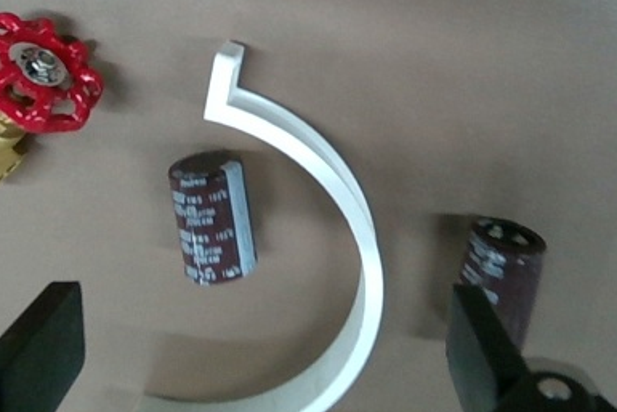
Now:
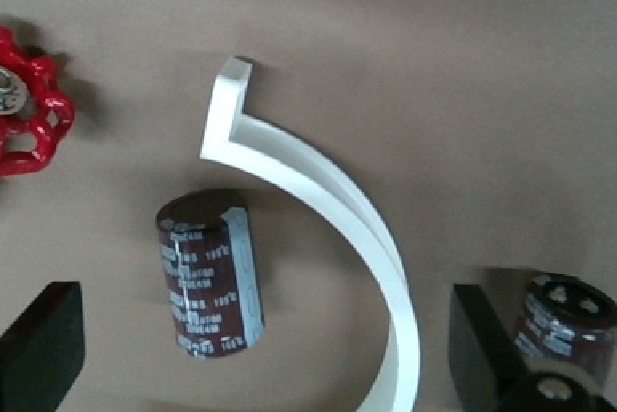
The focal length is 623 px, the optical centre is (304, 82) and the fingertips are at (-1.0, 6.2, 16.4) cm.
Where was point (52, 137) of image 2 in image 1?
[86, 103]
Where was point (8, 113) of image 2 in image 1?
[52, 84]
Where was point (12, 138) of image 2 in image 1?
[56, 103]
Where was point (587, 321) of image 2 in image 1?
[517, 249]
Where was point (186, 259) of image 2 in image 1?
[193, 201]
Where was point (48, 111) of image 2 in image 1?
[83, 84]
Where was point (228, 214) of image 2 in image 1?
[226, 165]
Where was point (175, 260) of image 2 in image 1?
[184, 203]
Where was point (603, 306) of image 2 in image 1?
[531, 240]
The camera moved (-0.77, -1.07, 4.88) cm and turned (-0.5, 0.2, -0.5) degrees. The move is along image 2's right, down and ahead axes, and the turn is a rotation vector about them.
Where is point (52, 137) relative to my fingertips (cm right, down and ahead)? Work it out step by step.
In image 1: (86, 103)
Lens distortion: small
With the camera's turn undone = (86, 103) rotated by (0.5, -0.2, 0.5) degrees = (83, 96)
Parallax in y = 96 − 137 = -41 px
Pixels from centre = 96 − 82 = 14 px
Depth = (focal length × move down − pixels from centre × move ahead) ÷ parallax = (623 × (-1.07) − 14 × 4.88) ÷ (-41) = (-666.61 − 68.32) ÷ (-41) = -734.93 ÷ (-41) = 17.9 cm
Right of the camera = (x − centre x) × depth ÷ focal length = (52 − 304) × 17.9 ÷ 623 = -7.2 cm
Down from the camera = (y − centre y) × depth ÷ focal length = (137 − 82) × 17.9 ÷ 623 = 1.6 cm
From the fingertips = (right, down, depth) − fingertips = (-7.2, 1.6, 17.9) − (-1.0, 6.2, 16.4) = (-6.2, -4.6, 1.5) cm
Would closing now pinch that exact spot? no
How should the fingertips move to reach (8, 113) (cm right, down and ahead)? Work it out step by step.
In image 1: (52, 84)
Lens distortion: small
With the camera's turn undone = (52, 84) rotated by (0.5, -0.2, 0.5) degrees = (49, 76)
Parallax in x = 49 − 8 = 41 px
Pixels from centre = 49 − 304 = -255 px
Depth = (focal length × move right − pixels from centre × move ahead) ÷ parallax = (623 × (-0.77) − (-255) × 4.88) ÷ 41 = (-479.71 − (-1244.4)) ÷ 41 = 764.69 ÷ 41 = 18.7 cm
Right of the camera = (x − centre x) × depth ÷ focal length = (8 − 304) × 18.7 ÷ 623 = -8.9 cm
Down from the camera = (y − centre y) × depth ÷ focal length = (113 − 82) × 18.7 ÷ 623 = 0.9 cm
From the fingertips = (right, down, depth) − fingertips = (-8.9, 0.9, 18.7) − (-1.0, 6.2, 16.4) = (-7.9, -5.3, 2.3) cm
Would closing now pinch that exact spot? no
